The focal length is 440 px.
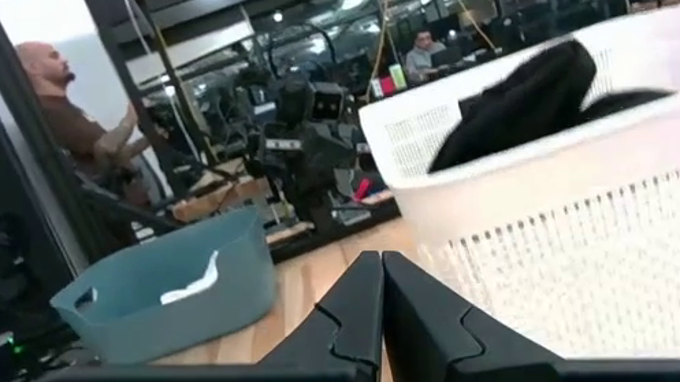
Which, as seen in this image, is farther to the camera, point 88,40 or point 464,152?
point 88,40

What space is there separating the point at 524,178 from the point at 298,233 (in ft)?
2.33

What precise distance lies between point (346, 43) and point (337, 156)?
392.4 centimetres

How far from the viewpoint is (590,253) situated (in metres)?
0.16

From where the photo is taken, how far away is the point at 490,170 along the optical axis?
0.482 feet

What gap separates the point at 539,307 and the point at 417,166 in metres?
0.34

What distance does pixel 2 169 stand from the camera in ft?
8.01

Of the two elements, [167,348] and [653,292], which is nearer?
[653,292]

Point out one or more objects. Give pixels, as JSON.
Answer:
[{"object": "person", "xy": [74, 118]}]

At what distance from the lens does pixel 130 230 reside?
0.76 meters

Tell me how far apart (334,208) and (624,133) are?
0.66 meters

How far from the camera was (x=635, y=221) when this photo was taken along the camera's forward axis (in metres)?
0.15

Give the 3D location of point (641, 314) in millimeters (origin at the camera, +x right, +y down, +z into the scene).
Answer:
(114, 46, 163)

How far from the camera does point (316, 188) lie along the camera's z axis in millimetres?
768

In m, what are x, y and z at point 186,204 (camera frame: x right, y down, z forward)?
(-0.608, 0.055, 1.776)

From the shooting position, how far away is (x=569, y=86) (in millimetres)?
284

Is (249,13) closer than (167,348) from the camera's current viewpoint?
No

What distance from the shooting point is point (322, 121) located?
0.63 metres
